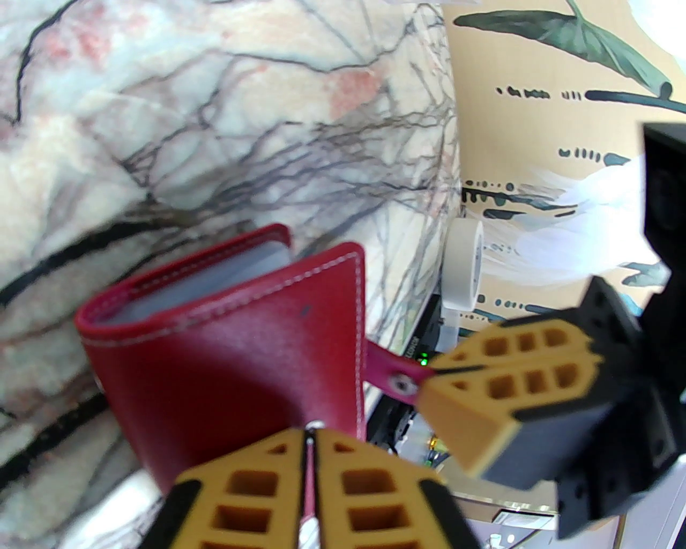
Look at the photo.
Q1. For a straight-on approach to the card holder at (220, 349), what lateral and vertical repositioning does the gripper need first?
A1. Left 1.4 centimeters, up 3.4 centimeters

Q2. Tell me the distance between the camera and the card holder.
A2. Around 7.1 centimeters

